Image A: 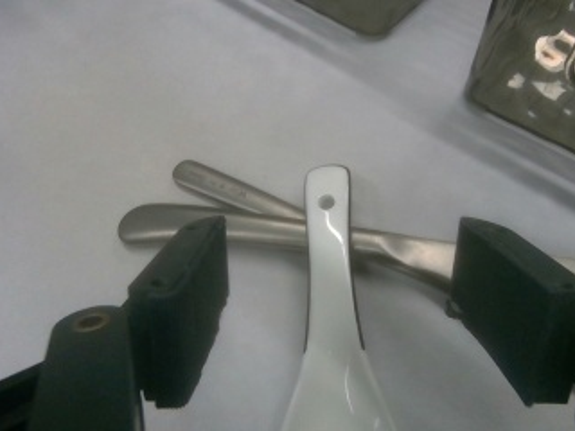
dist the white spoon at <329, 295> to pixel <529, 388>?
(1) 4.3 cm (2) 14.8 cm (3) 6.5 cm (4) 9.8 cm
3
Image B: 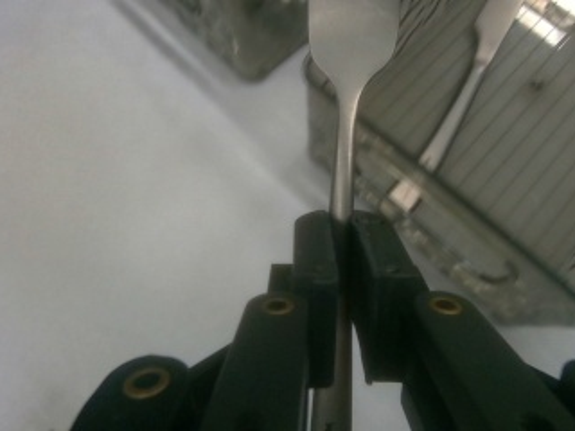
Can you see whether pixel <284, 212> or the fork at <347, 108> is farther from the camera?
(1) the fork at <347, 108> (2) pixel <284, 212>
2
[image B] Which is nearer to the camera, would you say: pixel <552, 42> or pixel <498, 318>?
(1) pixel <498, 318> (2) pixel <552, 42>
1
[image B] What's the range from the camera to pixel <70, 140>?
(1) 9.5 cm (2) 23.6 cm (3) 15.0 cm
2
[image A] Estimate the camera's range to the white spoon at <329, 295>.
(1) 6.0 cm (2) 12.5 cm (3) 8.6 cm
2
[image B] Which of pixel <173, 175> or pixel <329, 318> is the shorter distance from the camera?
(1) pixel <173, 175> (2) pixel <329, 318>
2
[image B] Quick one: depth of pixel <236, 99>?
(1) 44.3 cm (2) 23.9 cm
2
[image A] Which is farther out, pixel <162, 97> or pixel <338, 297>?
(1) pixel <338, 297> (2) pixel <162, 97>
2
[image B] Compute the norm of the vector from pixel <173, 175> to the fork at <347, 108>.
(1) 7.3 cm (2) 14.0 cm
2
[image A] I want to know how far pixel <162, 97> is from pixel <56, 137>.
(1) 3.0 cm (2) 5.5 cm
2
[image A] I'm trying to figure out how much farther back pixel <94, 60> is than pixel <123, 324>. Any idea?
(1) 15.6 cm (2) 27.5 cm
1
